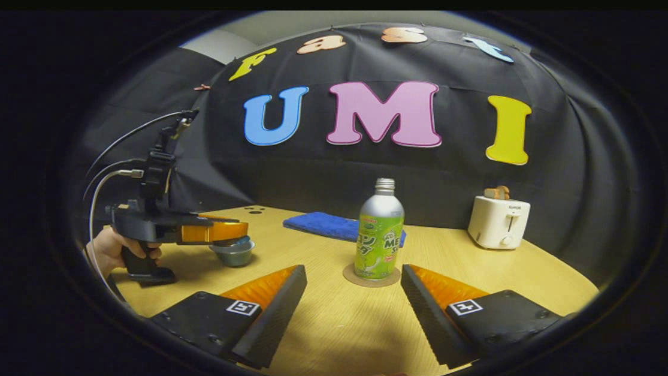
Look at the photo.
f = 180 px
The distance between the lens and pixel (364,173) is 58 cm.
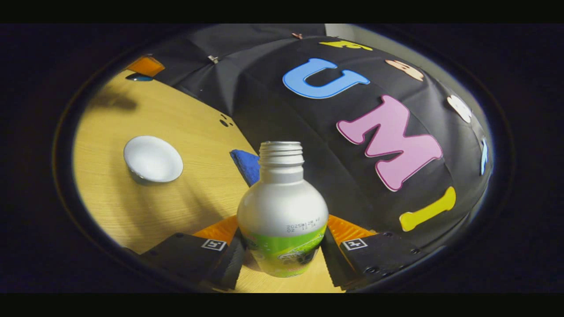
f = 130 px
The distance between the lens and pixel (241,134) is 56 cm.
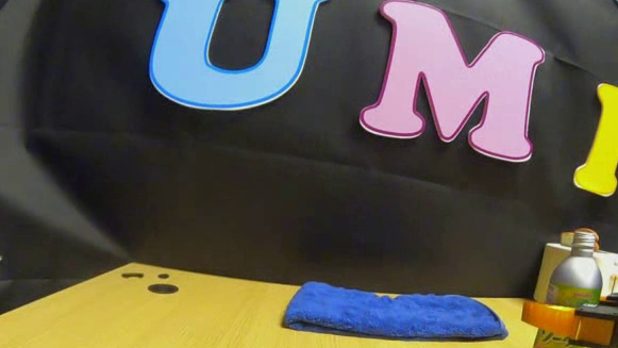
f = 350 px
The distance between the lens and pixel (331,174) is 65 cm.
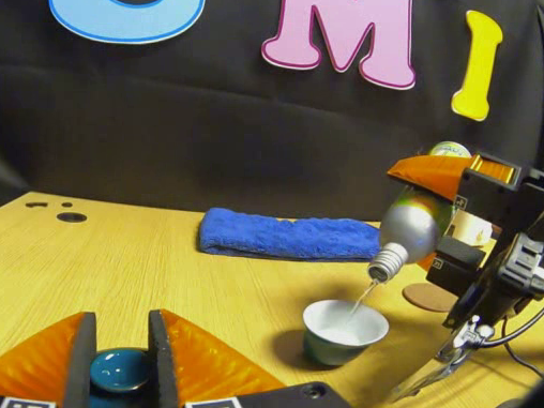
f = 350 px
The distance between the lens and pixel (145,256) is 48 cm.
